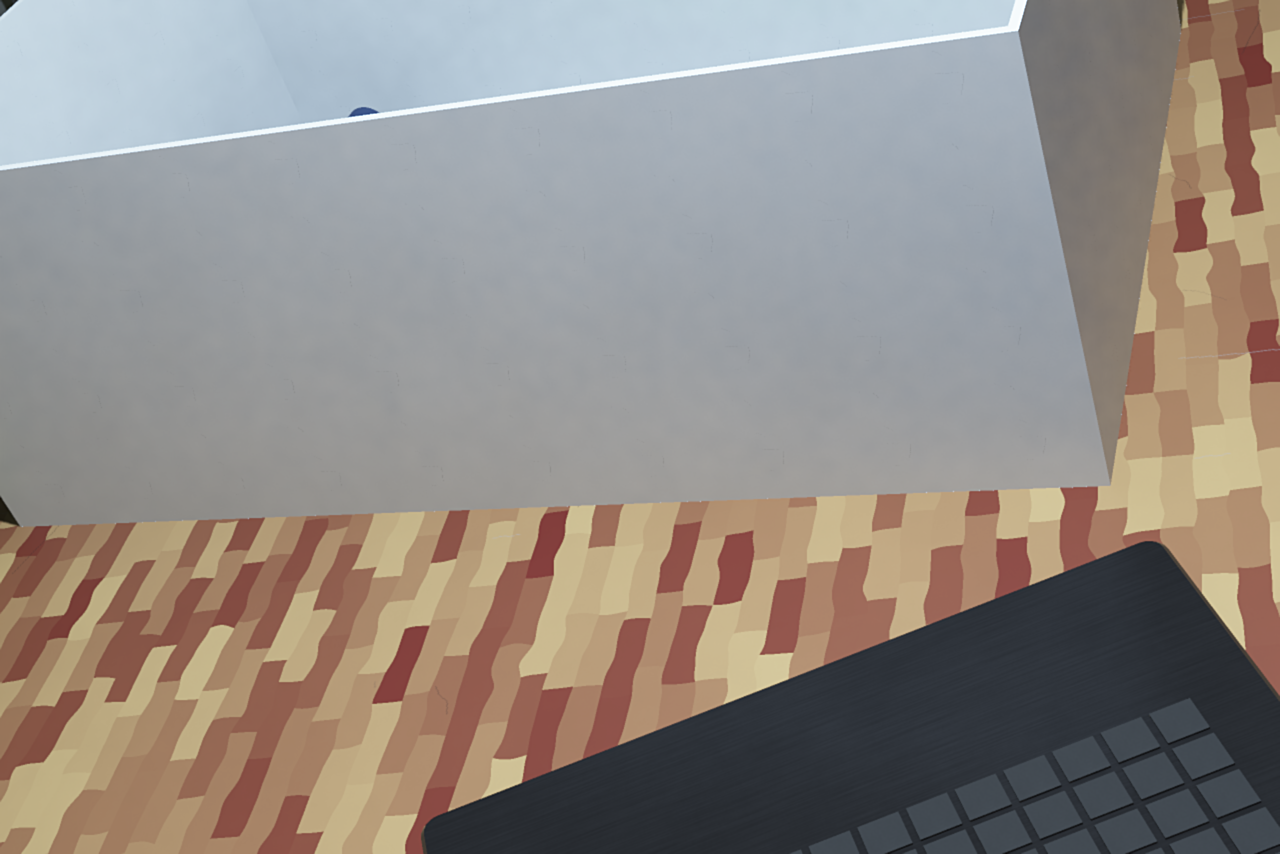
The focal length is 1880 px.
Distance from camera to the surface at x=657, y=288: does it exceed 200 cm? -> no
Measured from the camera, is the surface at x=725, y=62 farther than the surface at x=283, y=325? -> yes
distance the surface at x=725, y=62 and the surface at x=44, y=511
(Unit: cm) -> 49.7 cm
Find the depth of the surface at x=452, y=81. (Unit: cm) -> 125.7 cm
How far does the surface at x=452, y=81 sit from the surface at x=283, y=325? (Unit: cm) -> 41.7 cm
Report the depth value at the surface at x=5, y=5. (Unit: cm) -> 258.2 cm
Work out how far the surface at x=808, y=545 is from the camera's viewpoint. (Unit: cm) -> 83.3 cm
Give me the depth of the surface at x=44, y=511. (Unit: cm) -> 103.2 cm
